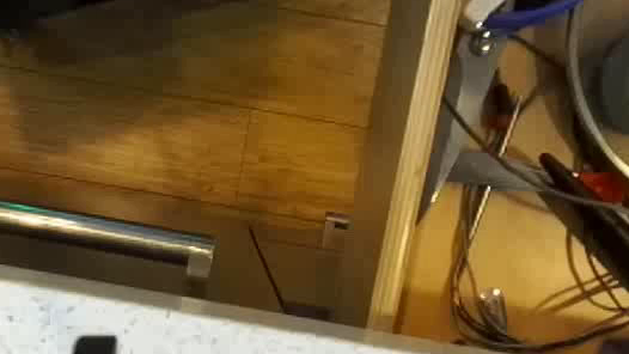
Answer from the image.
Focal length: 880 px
What distance separates point 349,61 from the camera?
[A] 1.143 meters [B] 0.626 meters
Answer: [A]
What distance separates point 356,255 from the camera?
[A] 0.094 meters [B] 0.263 meters [C] 0.440 meters [D] 0.157 meters
Answer: [C]
What distance separates point 136,1 from the camera?
[A] 0.403 meters [B] 0.668 meters [C] 1.105 meters
Answer: [C]
What distance separates point 20,10 from the camera?
[A] 3.157 meters [B] 0.609 meters [C] 1.824 meters [D] 1.053 meters
Answer: [D]
What distance separates point 464,175 from the camera?
[A] 0.470 meters [B] 0.280 meters
Answer: [A]
What distance separates point 294,7 from the camera?
[A] 1.132 meters [B] 0.633 meters [C] 0.354 meters [D] 0.198 meters
Answer: [A]
please estimate depth for point 559,255
[A] 0.312 meters [B] 0.485 meters
Answer: [B]
